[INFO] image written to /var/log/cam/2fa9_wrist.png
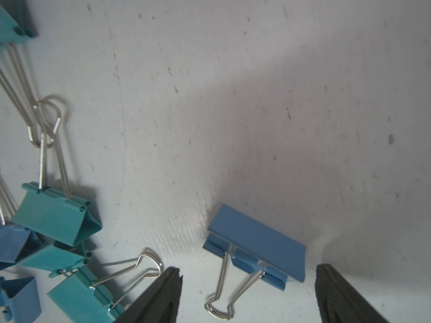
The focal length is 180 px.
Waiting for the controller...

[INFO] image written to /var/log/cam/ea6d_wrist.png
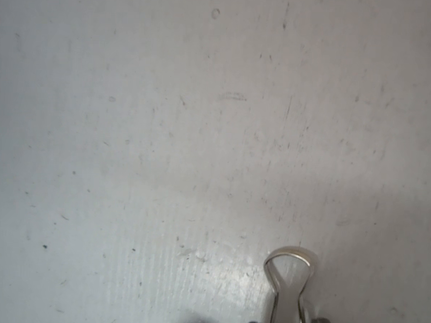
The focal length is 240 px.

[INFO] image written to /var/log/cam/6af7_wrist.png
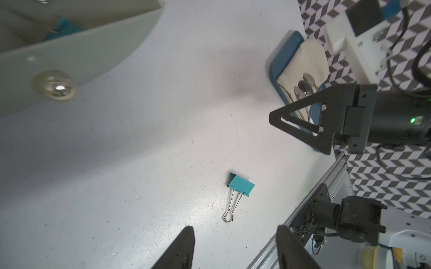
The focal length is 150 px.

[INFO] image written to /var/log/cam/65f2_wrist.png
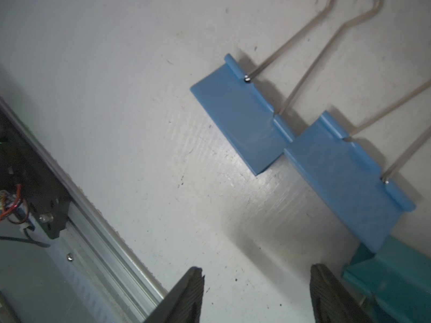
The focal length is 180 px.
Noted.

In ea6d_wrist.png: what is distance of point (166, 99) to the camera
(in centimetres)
11.3 cm
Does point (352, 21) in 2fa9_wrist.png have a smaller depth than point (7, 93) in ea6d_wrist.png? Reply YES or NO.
YES
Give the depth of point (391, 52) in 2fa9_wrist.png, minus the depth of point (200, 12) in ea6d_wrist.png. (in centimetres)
-4.4 cm
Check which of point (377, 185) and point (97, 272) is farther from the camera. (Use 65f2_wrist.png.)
Point (97, 272)
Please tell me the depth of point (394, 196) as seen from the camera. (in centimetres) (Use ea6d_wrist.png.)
7.4 cm
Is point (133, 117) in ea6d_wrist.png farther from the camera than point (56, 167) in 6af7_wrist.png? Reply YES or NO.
NO
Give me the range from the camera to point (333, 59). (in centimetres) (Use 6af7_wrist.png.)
54.0 cm
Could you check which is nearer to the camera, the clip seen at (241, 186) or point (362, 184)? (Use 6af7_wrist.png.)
The clip seen at (241, 186)
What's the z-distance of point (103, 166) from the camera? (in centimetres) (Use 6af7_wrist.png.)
18.2 cm
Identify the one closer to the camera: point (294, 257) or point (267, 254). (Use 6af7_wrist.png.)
Point (294, 257)
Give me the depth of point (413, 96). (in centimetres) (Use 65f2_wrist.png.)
5.9 cm
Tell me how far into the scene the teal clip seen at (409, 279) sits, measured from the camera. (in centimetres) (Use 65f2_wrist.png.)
5.6 cm
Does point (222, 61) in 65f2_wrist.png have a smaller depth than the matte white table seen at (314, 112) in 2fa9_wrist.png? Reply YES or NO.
NO
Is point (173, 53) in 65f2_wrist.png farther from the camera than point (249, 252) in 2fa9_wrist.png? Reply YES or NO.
YES
